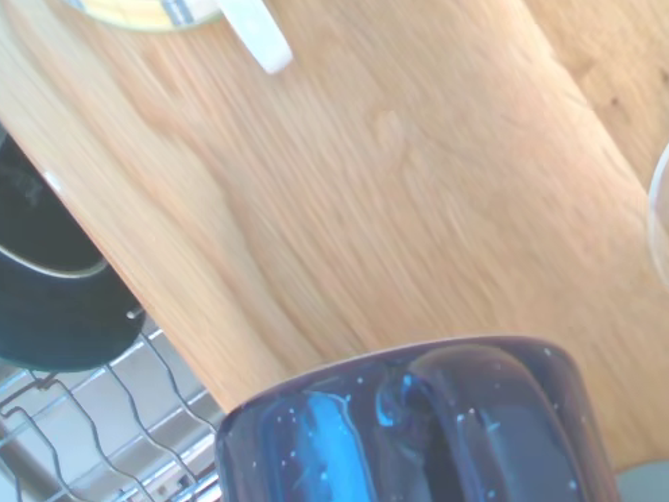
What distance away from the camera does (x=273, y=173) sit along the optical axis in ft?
0.829

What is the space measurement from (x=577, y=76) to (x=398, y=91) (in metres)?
0.057

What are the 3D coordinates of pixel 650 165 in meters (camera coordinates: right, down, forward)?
(0.101, -0.027, 0.260)

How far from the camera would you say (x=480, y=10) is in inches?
9.91

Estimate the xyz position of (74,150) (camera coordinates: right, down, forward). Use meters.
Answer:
(-0.079, -0.030, 0.248)

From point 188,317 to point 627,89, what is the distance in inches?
6.15

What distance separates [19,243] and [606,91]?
0.278m

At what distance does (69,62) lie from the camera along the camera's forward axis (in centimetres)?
24.5

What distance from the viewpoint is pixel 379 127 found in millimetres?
253

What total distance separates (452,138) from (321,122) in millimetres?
42

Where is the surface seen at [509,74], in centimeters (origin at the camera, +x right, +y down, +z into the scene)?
(5.5, -5.5, 25.4)

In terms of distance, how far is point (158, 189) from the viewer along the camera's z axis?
0.251 m

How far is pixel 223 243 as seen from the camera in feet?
0.832

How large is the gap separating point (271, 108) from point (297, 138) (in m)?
0.012

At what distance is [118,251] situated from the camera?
25.2 cm

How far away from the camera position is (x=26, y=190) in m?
0.420

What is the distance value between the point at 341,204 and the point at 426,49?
2.14 inches

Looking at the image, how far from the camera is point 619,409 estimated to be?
0.268 meters
